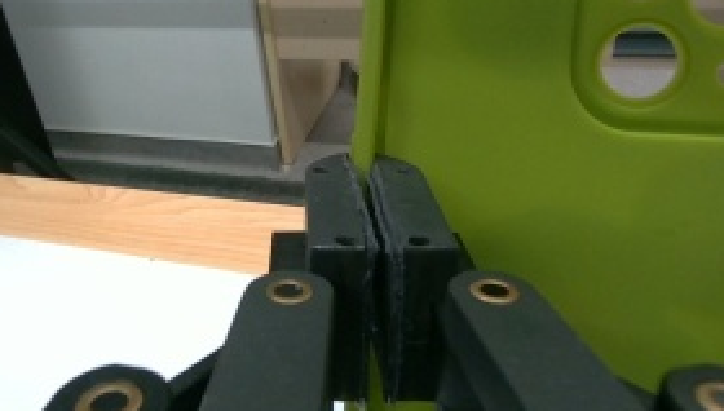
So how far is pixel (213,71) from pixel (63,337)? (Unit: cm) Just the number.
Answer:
123.3
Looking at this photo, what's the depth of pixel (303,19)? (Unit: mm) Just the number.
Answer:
1333
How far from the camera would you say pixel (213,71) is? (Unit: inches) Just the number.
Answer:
56.6
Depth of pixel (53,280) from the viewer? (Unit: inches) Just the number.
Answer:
13.4
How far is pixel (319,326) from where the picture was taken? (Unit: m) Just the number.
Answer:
0.063
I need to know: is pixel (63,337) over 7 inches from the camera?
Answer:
yep
